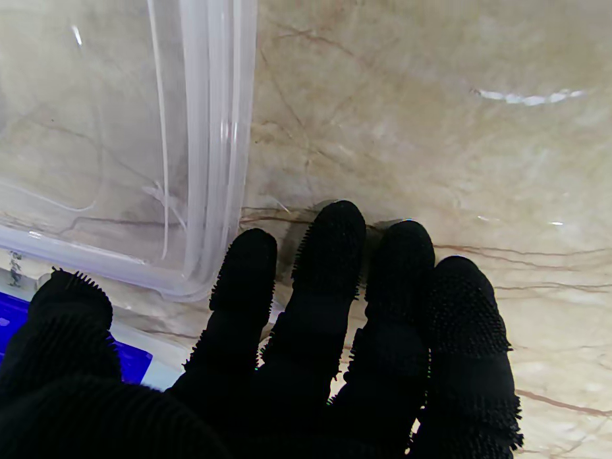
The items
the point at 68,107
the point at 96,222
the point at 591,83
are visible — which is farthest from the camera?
the point at 96,222

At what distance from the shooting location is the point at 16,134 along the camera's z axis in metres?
0.12

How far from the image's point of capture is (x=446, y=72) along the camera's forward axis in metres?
0.09

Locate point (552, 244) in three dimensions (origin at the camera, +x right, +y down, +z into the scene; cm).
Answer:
(6.8, 0.4, 11.0)

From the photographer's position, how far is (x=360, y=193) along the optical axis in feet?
0.36

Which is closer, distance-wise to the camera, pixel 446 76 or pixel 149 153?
pixel 446 76

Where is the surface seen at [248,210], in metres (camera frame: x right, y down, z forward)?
(-0.020, -0.006, 0.120)

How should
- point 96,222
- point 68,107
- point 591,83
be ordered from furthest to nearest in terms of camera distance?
point 96,222 → point 68,107 → point 591,83

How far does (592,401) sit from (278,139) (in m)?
0.15

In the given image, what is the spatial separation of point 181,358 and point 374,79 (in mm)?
160

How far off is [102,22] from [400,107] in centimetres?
8.3

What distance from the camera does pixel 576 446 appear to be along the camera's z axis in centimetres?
16.0

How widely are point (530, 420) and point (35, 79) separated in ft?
0.73

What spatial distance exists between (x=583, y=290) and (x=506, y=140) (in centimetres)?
5.6

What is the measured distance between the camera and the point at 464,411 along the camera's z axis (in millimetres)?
90

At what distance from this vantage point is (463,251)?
116mm

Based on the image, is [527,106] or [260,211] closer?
[527,106]

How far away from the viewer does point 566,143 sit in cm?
9.4

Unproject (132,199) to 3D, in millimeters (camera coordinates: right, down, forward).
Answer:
(-64, -11, 126)

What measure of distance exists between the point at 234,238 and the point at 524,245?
3.40 inches

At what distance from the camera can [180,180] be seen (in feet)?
0.39

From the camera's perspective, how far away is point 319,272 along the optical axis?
0.361 ft

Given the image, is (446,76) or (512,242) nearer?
(446,76)
